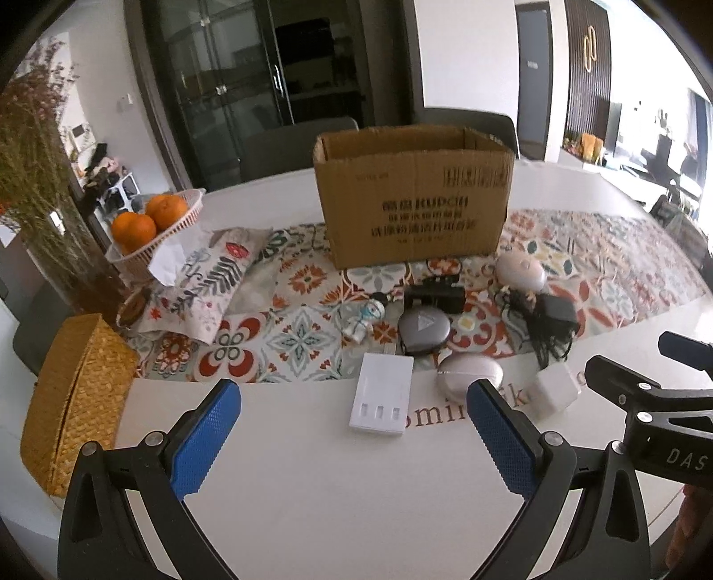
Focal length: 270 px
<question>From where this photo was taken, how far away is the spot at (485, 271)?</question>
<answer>33.7 cm</answer>
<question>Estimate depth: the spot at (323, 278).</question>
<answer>36.2 cm</answer>
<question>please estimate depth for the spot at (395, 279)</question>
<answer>34.5 cm</answer>
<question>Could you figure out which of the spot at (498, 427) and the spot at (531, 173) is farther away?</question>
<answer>the spot at (531, 173)</answer>
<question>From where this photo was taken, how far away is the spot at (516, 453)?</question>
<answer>6.5 cm</answer>
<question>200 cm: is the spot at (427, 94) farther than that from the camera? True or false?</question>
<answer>false</answer>
